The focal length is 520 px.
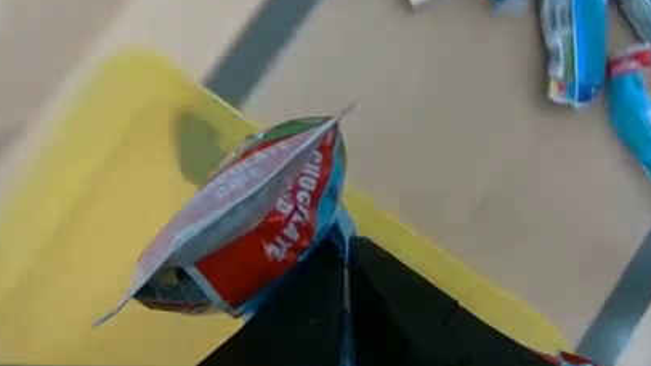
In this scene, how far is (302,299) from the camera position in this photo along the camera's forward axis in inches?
2.97

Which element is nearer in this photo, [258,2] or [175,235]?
[175,235]

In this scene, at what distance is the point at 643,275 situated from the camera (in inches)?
13.22

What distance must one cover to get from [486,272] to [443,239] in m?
0.032

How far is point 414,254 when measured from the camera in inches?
12.26

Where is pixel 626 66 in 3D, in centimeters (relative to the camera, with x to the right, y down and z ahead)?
(17.2, -6.7, 31.3)

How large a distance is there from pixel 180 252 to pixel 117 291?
224 millimetres

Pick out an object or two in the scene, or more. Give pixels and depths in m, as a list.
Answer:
- yellow tray [32,280]: 0.273 m

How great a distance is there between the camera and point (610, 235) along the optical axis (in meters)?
0.333

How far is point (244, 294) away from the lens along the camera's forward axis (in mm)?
87

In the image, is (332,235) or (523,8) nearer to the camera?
(332,235)

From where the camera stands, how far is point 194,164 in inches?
11.45

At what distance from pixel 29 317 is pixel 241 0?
0.215m

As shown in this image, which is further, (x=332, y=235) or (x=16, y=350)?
(x=16, y=350)

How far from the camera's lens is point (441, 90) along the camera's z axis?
12.48 inches

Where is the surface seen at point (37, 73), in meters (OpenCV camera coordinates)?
(-0.163, -0.062, 0.276)

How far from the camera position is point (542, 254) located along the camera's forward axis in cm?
32.5

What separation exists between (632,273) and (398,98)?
17.9cm
